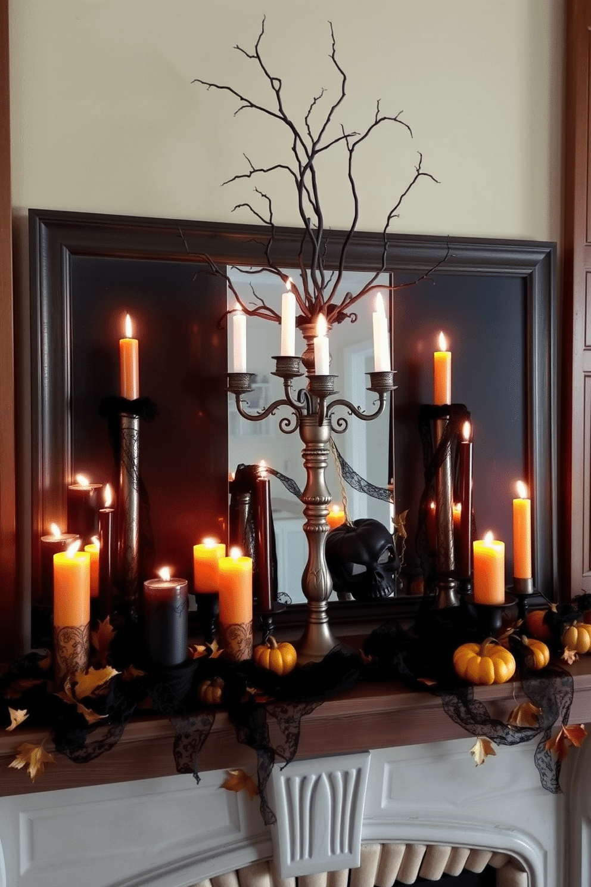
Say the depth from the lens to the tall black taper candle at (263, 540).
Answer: 162.9 centimetres
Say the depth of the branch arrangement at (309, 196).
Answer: 165.9 centimetres
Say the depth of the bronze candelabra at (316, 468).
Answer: 159.8 centimetres
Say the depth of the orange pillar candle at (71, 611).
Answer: 147.1 centimetres
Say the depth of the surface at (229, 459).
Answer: 171.0 centimetres
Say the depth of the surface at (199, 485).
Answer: 170.2 centimetres
